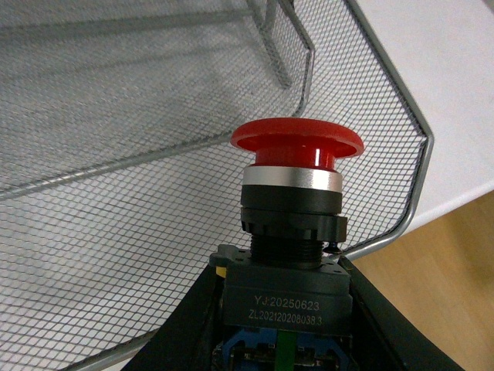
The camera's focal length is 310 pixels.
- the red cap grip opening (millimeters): 12
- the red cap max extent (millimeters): 36
